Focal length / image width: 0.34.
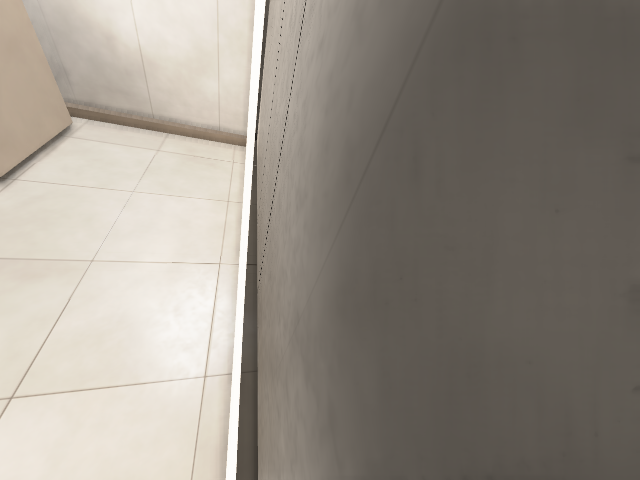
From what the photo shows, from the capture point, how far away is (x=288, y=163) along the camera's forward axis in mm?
470

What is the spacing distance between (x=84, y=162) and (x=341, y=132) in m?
1.68

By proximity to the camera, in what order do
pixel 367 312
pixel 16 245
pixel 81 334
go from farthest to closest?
pixel 16 245 > pixel 81 334 > pixel 367 312

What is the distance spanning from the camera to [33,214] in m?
0.98

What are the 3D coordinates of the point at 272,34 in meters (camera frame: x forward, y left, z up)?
(1.058, 0.210, 0.909)

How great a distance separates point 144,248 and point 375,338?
116.1cm

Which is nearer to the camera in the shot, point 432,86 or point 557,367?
point 557,367

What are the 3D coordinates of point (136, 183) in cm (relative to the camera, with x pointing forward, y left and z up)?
(126.5, 96.9, 29.8)

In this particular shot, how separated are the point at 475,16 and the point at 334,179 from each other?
14.4 centimetres

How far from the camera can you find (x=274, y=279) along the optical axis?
55.8cm

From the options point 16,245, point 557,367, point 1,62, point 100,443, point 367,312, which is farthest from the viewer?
point 1,62

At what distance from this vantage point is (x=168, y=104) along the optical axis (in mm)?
1622

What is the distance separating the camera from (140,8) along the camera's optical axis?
1.29 m

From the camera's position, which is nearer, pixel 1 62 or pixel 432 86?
pixel 432 86

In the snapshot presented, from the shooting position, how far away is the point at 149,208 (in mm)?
1169

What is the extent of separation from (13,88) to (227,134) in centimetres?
99.7

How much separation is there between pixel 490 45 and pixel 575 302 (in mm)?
89

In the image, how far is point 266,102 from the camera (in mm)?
1165

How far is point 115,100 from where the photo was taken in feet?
5.10

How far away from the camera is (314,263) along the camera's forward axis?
27.0 centimetres

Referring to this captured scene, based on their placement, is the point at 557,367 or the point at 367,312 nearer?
the point at 557,367

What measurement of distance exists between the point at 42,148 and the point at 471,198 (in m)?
1.97

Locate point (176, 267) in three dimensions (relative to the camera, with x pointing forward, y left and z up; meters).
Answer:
(0.988, 0.592, -0.114)
